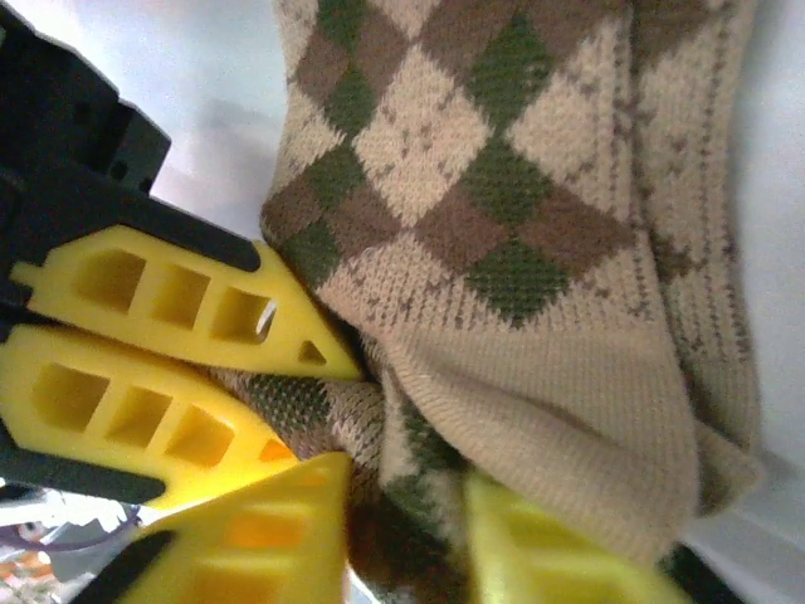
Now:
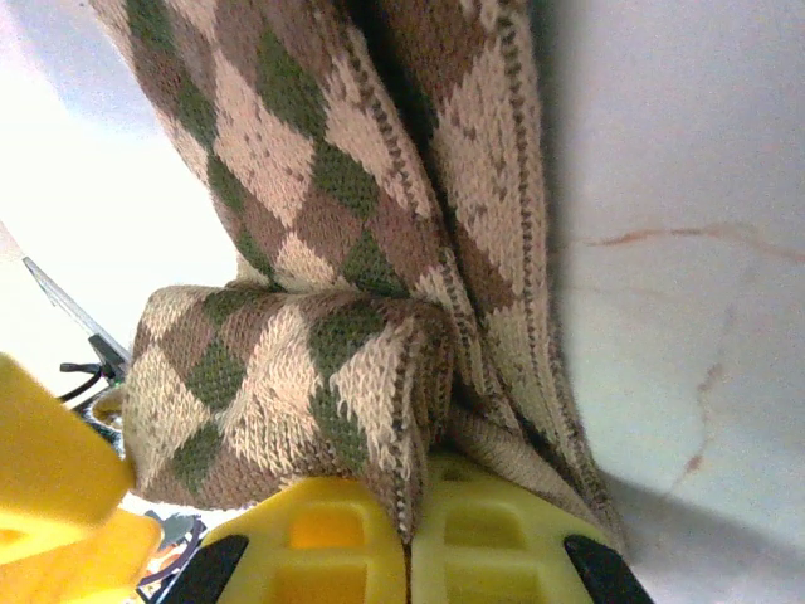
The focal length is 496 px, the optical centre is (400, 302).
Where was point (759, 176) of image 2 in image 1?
out of view
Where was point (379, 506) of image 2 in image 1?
on the gripper
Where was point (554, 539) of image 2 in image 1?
on the gripper
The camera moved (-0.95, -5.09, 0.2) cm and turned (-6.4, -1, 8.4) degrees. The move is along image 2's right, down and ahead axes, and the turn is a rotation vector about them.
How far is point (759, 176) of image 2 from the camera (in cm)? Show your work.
Same point in image 1: out of view, so can't triangulate
Depth by eye: about 4.4 cm
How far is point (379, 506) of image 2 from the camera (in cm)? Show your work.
Same point in image 1: it moves with the camera, so can't triangulate
Depth by eye: about 7.0 cm
